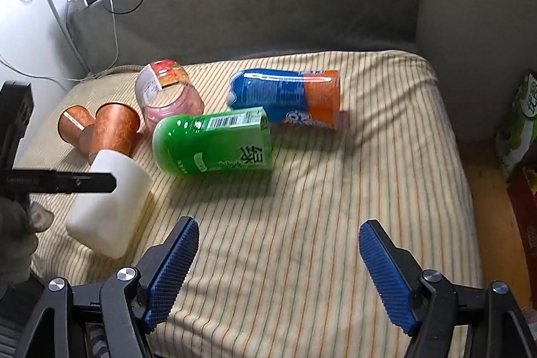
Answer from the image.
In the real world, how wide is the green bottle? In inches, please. Around 2.2in, I'd say.
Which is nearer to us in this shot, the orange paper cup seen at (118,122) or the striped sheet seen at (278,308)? The striped sheet is nearer the lens.
